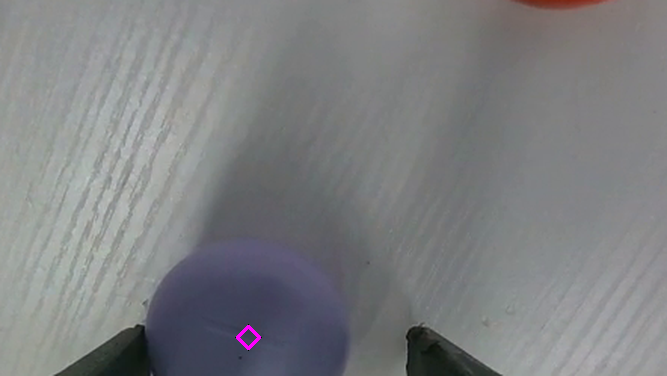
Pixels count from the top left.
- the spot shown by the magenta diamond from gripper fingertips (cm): 1.6
